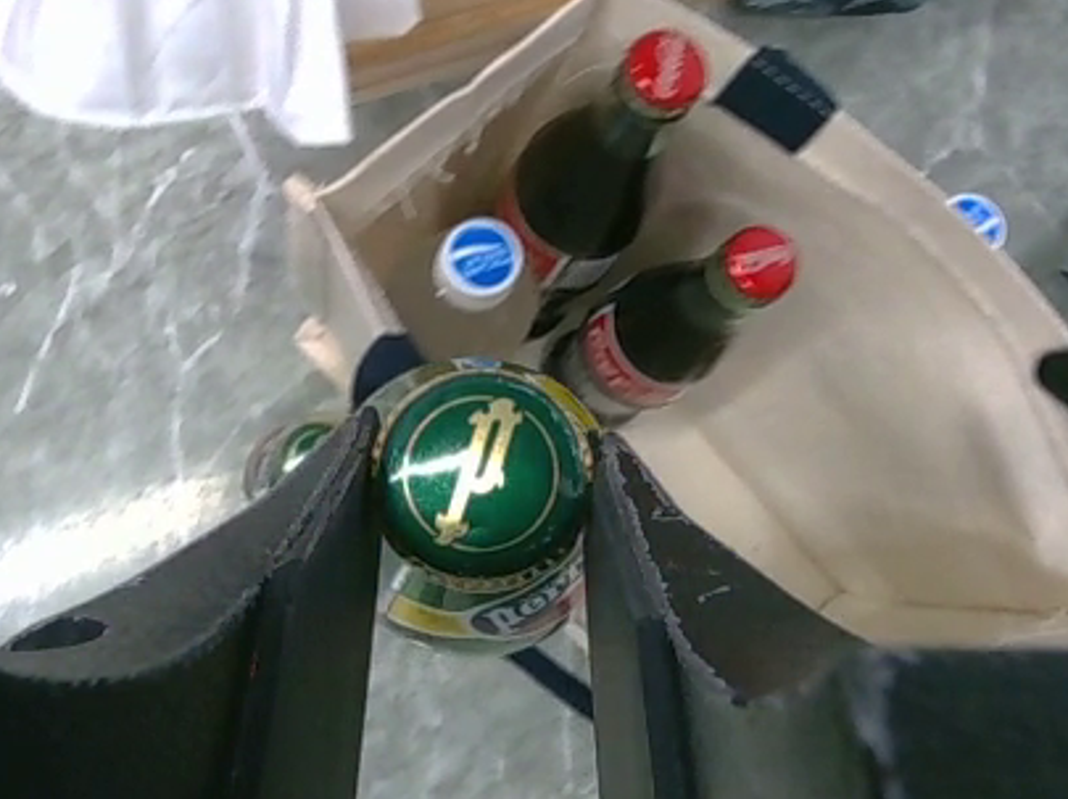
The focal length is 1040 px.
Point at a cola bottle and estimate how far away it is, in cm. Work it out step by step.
Location: (660, 330)
Endpoints: (639, 273), (715, 357)
Span in pixels = √((715 − 639)² + (357 − 273)²) = 113 px
Real span ≈ 4.9 cm
Depth = focal length × real span / span in pixels = 1040 × 4.9 / 113 = 45.1 cm
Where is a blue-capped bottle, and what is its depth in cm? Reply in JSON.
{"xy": [468, 299], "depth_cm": 38.6}
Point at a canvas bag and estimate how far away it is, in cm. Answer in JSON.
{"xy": [871, 444], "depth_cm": 49.1}
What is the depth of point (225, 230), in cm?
57.8
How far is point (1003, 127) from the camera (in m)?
0.70
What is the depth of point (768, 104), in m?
0.38
